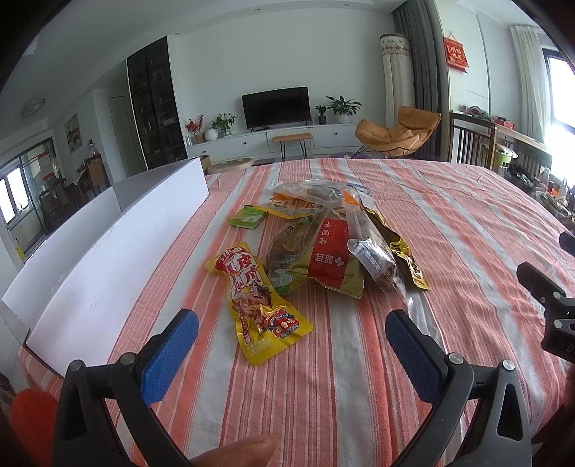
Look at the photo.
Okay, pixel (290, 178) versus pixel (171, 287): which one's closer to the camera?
Should be pixel (171, 287).

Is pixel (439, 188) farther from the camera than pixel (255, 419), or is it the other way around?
The more distant is pixel (439, 188).

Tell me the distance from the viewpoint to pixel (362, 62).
Around 2093 mm.

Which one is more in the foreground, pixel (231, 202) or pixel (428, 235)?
Should be pixel (428, 235).

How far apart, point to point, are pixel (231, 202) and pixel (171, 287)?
I'd say 273 mm.

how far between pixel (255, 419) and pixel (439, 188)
~585 mm

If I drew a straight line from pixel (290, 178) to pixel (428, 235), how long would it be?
I get 387 mm.

